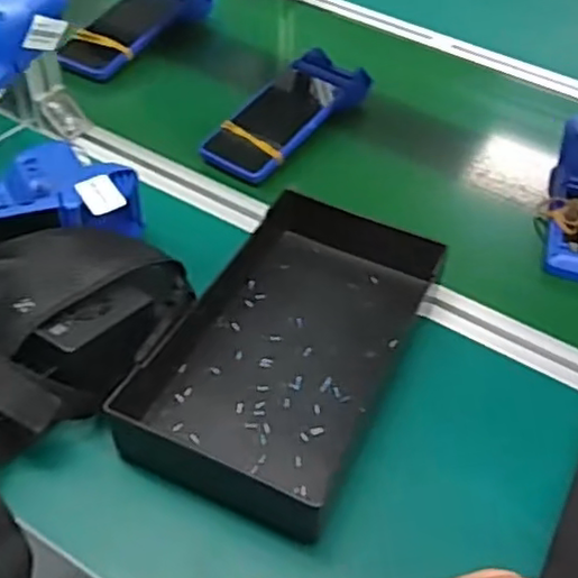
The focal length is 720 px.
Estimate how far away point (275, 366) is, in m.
0.555
